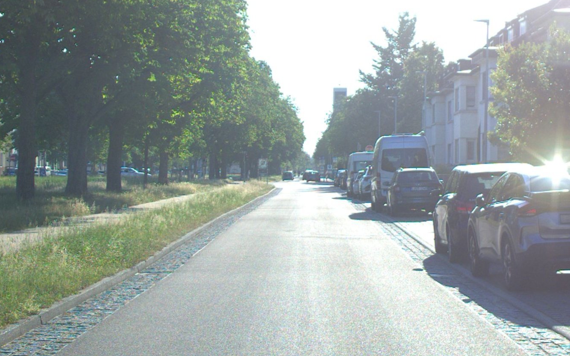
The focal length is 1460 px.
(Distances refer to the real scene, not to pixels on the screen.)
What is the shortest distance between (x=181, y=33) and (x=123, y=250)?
75.8ft

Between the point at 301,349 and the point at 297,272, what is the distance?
30.6ft

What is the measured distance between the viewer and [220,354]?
38.9 feet

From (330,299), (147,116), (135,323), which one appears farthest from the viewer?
(147,116)

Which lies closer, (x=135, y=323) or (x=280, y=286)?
(x=135, y=323)

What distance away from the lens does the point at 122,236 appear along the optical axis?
2580cm

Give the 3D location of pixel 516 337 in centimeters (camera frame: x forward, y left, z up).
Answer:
(1332, -212, -144)

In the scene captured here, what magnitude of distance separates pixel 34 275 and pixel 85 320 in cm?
224

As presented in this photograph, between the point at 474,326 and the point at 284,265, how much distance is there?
913 cm

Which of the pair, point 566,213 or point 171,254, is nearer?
point 566,213

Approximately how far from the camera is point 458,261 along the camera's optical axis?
2447 cm

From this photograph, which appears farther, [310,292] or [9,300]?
[310,292]

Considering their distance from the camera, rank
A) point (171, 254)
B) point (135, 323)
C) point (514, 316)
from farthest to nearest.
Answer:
point (171, 254), point (514, 316), point (135, 323)

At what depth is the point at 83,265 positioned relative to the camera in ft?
68.0

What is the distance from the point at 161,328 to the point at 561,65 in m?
27.6

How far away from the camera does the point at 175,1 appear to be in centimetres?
4160

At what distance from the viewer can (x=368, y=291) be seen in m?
18.1

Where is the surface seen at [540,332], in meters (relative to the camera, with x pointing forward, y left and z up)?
(13.91, -2.44, -1.46)

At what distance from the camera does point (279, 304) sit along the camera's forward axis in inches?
635

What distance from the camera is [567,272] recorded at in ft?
57.7

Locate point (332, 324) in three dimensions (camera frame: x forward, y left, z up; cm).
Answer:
(1408, -46, -140)

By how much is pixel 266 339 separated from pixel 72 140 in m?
55.5

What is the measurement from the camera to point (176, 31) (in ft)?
154
